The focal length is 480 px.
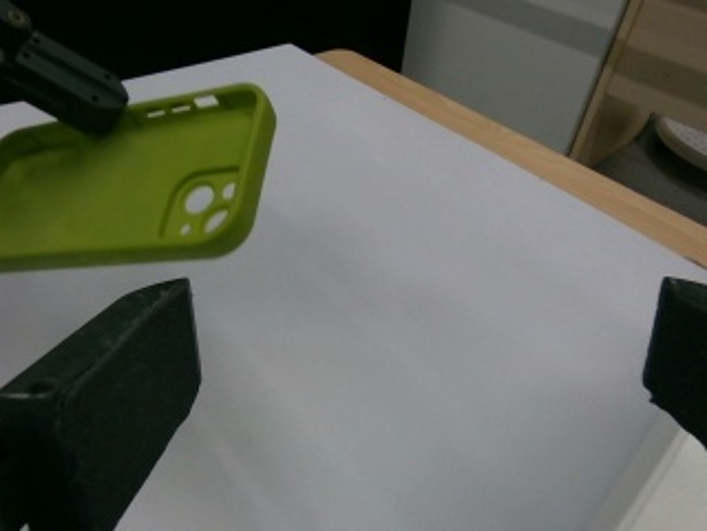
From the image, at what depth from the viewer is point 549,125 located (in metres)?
1.52

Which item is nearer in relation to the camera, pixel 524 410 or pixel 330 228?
pixel 524 410

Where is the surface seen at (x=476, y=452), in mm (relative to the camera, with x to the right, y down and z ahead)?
(65, 98, 249)

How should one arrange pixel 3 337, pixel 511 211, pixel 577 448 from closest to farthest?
1. pixel 577 448
2. pixel 3 337
3. pixel 511 211

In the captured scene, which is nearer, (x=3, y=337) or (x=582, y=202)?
(x=3, y=337)

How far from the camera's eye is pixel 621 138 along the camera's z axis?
171.5 cm

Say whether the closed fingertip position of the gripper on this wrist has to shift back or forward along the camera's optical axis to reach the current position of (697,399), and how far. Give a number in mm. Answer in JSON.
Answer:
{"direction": "back", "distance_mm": 32}

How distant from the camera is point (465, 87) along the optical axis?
169.4 cm

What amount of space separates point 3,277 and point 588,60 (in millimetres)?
1486

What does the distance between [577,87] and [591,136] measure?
171 mm

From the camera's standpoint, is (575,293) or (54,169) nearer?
(54,169)

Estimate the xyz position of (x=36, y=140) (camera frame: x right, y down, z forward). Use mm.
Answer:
(-152, -60, 237)

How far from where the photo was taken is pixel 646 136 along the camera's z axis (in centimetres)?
185.9

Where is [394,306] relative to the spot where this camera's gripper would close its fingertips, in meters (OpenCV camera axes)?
(0.013, 0.021, 0.210)

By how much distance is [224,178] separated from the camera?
0.19 m

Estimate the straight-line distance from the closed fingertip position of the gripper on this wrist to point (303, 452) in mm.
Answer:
166

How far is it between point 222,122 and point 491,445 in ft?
0.68

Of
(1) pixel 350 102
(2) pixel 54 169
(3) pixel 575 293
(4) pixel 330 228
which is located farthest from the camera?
(1) pixel 350 102

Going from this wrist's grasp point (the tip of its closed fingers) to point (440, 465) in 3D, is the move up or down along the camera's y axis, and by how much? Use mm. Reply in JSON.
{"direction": "down", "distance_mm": 96}

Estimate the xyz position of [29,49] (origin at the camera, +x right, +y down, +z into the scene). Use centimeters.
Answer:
(-12.9, -8.6, 19.7)

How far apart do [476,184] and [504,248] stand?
0.287 ft

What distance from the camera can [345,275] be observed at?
0.34 m

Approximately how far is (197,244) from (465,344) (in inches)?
7.57

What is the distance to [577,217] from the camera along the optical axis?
403 mm

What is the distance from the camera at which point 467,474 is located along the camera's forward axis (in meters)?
0.24

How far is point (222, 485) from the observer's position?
0.23 m

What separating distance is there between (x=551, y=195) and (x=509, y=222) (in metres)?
0.06
